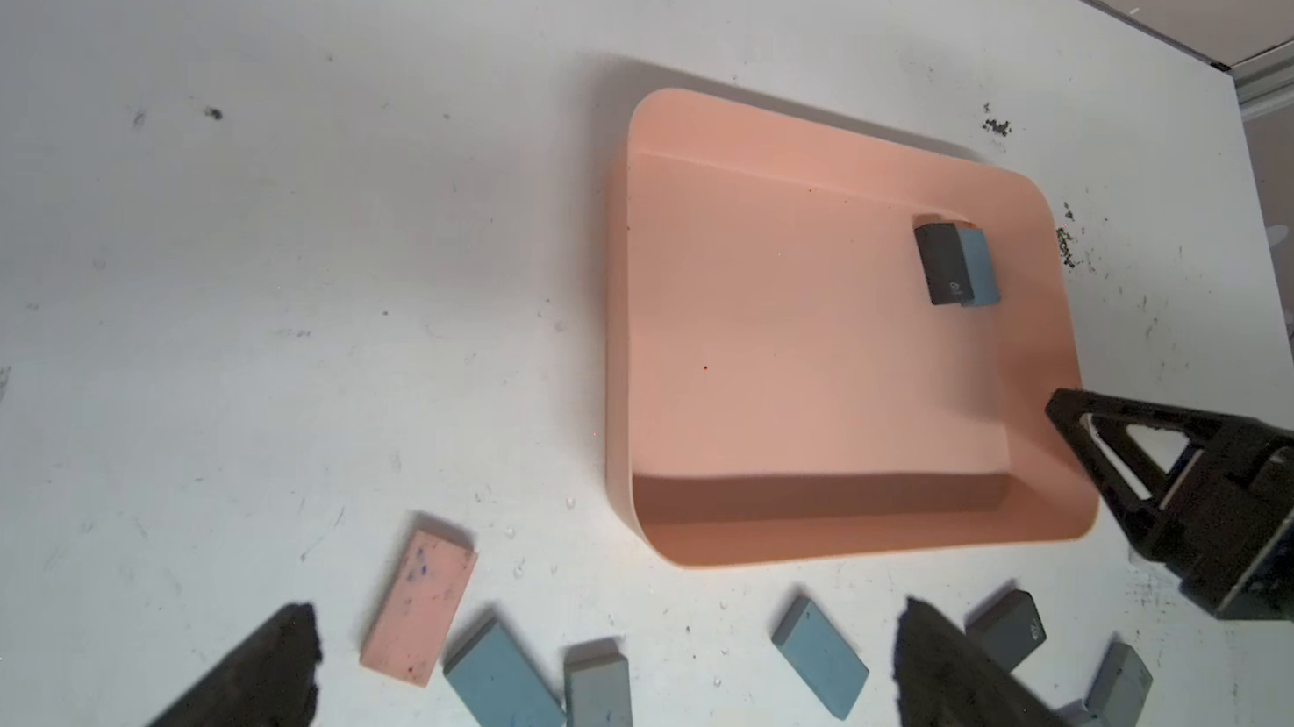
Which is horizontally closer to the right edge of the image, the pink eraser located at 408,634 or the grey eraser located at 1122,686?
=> the grey eraser
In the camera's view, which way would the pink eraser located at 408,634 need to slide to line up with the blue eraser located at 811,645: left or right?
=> right
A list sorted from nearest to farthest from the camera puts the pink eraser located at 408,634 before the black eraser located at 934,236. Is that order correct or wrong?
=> correct
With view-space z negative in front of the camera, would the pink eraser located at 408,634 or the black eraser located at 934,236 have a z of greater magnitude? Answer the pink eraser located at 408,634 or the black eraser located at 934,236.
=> the black eraser
